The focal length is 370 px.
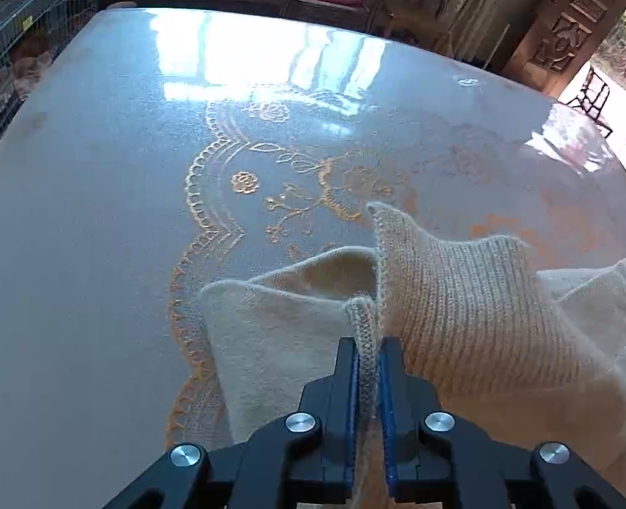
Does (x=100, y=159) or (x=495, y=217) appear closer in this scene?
(x=100, y=159)

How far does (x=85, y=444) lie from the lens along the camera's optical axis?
0.530ft

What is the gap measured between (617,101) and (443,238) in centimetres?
397.6

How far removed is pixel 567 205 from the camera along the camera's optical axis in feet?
1.293

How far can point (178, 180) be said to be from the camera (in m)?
0.275

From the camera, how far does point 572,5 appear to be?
1.679m

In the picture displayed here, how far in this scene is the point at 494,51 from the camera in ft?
7.126

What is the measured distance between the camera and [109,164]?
0.878 feet

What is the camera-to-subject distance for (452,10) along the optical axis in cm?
188.4

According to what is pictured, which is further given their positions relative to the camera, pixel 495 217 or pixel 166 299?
pixel 495 217

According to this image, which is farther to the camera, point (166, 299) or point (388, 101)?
point (388, 101)

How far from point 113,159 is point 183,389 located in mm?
195

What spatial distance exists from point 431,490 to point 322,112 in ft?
1.170

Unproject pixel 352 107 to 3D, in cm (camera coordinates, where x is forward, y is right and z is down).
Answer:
(37.9, 4.0, -15.8)

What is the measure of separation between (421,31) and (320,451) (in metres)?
2.404

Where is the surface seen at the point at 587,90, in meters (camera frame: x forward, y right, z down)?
(2.160, 2.139, -1.338)

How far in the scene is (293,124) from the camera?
340 mm
